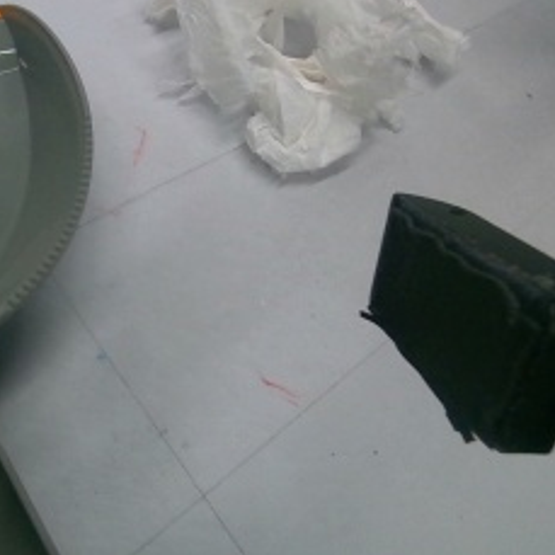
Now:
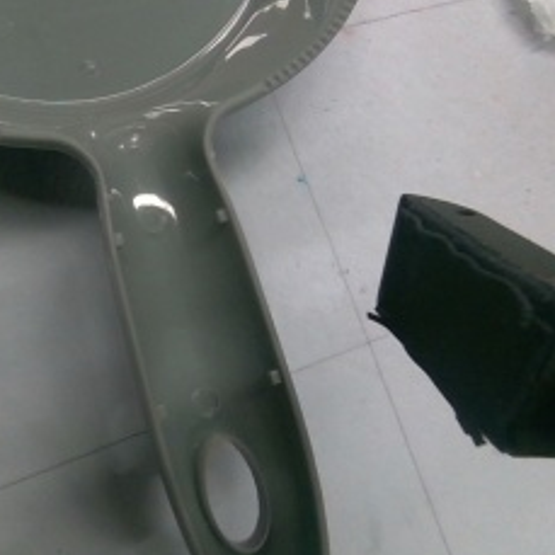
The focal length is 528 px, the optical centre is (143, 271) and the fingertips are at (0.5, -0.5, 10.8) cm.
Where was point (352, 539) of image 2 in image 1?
out of view
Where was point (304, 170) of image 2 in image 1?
[102, 347]
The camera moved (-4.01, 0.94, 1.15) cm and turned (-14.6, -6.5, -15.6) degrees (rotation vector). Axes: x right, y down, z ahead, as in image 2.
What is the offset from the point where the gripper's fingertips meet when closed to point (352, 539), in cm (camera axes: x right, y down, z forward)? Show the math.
In image 1: out of view, so can't triangulate
Depth ≈ 13.4 cm
Right of the camera = (x − centre x) × depth / focal length = (352 − 143) × 13.4 / 528 = 5.3 cm
Down from the camera = (y − centre y) × depth / focal length = (539 − 271) × 13.4 / 528 = 6.8 cm
From the fingertips = (right, down, depth) − fingertips = (5.3, 6.8, 13.4) − (0.5, -0.5, 10.8) = (4.8, 7.3, 2.6) cm
Between the fingers? no
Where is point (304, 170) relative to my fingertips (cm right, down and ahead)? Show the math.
In image 1: (102, 347)
Lens distortion: small
Without the rotation = (102, 347) rotated by (14.6, 6.5, 15.6) degrees = (161, 208)
Parallax in x = 161 − 304 = -143 px
Pixels from centre = 161 − 143 = 18 px
Depth = (focal length × move right − pixels from centre × move ahead) / parallax = (528 × (-4.01) − 18 × 1.15) / (-143) = (-2117.28 − 20.7) / (-143) = -2137.98 / (-143) = 15.0 cm
Right of the camera = (x − centre x) × depth / focal length = (304 − 143) × 15.0 / 528 = 4.6 cm
Down from the camera = (y − centre y) × depth / focal length = (170 − 271) × 15.0 / 528 = -2.9 cm
From the fingertips = (right, down, depth) − fingertips = (4.6, -2.9, 15.0) − (0.5, -0.5, 10.8) = (4.1, -2.4, 4.2) cm
Between the fingers? no
